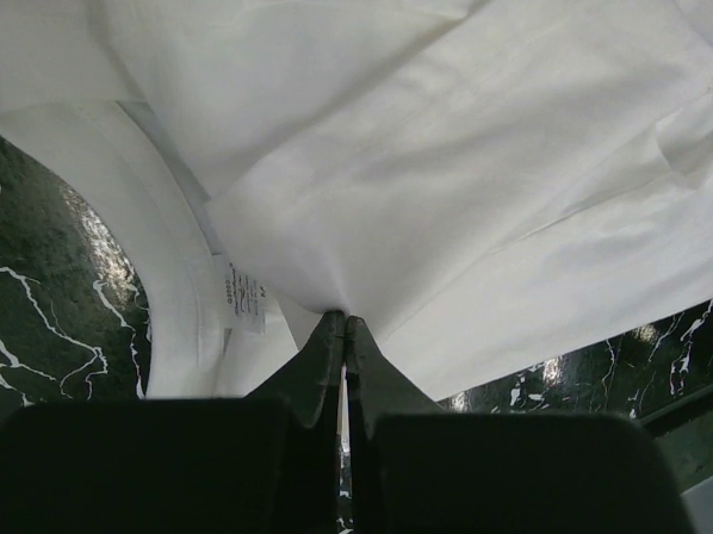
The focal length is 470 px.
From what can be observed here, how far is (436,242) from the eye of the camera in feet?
0.62

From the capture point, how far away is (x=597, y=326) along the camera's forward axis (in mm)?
301

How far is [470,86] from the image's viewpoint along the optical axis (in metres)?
0.18

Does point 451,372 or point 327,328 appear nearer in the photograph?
point 327,328

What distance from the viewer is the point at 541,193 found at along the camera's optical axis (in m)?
0.21

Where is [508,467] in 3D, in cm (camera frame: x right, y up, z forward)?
(1.0, -1.3, 3.1)

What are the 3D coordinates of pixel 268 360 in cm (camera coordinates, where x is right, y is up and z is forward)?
(-3.8, -4.1, 20.1)

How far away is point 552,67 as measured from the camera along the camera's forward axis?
197mm

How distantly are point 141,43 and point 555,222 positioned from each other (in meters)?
0.21

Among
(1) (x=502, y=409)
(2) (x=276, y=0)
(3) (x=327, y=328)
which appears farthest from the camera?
(1) (x=502, y=409)

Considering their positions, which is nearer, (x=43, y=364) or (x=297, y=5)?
(x=297, y=5)

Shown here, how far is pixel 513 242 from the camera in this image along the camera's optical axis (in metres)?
0.24

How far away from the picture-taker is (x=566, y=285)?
0.27 meters

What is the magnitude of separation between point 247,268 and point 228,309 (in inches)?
1.18

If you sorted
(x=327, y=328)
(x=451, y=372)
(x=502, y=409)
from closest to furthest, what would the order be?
(x=327, y=328)
(x=451, y=372)
(x=502, y=409)

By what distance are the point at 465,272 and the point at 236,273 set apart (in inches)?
4.54

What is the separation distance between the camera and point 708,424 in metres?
0.43

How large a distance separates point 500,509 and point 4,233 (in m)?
0.17

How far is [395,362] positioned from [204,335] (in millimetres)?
99

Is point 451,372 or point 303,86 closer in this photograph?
point 303,86

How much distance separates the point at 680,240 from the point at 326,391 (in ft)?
0.99

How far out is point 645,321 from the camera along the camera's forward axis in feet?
1.05

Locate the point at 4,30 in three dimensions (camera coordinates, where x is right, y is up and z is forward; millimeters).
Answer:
(-96, 65, 125)
